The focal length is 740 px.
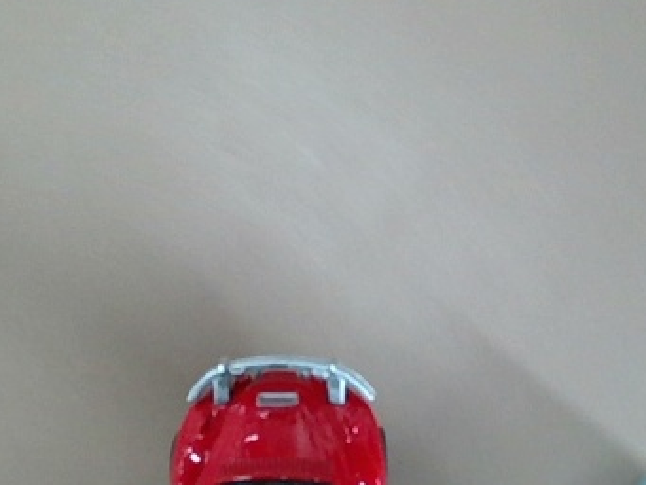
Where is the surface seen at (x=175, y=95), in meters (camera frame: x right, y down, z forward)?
(-0.061, -0.060, 0.309)

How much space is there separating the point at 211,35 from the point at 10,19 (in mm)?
81

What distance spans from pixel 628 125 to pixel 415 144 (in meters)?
0.09

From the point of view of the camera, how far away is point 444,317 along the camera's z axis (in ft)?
1.03

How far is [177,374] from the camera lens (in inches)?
12.19

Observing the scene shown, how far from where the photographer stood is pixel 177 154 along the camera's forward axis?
0.31m

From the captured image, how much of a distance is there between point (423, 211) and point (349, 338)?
6.3 centimetres

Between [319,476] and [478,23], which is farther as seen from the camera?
[478,23]

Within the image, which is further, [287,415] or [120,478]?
[120,478]

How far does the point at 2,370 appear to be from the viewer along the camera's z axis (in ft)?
1.00

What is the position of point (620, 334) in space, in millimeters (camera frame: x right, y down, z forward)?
(132, 41, 319)

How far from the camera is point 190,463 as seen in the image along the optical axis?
150 mm

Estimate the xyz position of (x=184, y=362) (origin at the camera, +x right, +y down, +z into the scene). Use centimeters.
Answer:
(-5.9, 5.2, 31.0)

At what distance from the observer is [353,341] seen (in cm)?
31.3

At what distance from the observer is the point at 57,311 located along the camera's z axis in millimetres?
307

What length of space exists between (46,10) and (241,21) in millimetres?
79

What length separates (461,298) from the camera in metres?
0.32

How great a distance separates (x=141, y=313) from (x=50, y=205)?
58 millimetres

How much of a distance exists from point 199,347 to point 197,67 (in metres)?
0.12

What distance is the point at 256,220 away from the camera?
12.24 inches

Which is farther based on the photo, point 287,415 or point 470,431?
point 470,431
